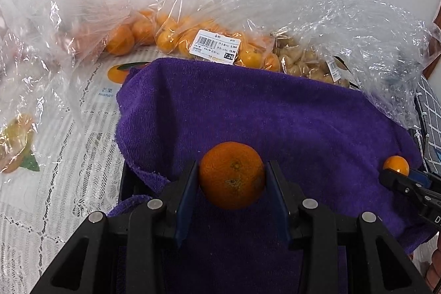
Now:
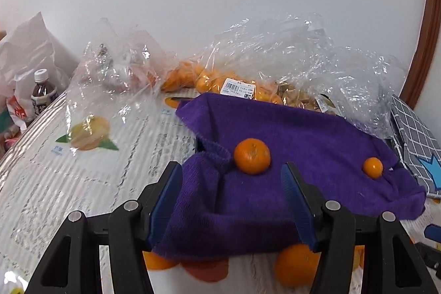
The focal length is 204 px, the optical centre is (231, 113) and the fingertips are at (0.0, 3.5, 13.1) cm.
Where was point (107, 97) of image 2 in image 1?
[27, 87]
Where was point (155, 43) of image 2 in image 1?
out of view
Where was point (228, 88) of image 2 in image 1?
[201, 44]
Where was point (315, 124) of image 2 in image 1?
[325, 101]
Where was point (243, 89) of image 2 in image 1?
[224, 46]
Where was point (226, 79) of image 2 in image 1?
[199, 32]
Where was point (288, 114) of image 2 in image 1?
[289, 88]
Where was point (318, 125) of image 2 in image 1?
[329, 103]
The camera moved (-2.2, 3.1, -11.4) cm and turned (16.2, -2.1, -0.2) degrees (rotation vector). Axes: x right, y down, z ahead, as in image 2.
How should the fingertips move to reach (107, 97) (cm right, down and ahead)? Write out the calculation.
Same point in image 1: (27, 87)
Lens distortion: too large to triangulate
Estimated depth ≈ 23.9 cm
Right of the camera ≈ -16.9 cm
Down from the camera ≈ -2.1 cm
From the fingertips = (right, down, depth) − fingertips = (-16.9, -2.1, 23.9) − (0.0, 3.5, 13.1) = (-16.9, -5.6, 10.8) cm
Between the fingers? no
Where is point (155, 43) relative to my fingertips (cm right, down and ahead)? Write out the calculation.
Same point in image 1: out of view, so can't triangulate
Estimated depth ≈ 30.6 cm
Right of the camera ≈ -12.6 cm
Down from the camera ≈ -11.5 cm
From the fingertips = (right, down, depth) − fingertips = (-12.6, -11.5, 30.6) − (0.0, 3.5, 13.1) = (-12.6, -15.0, 17.5) cm
Between the fingers? no
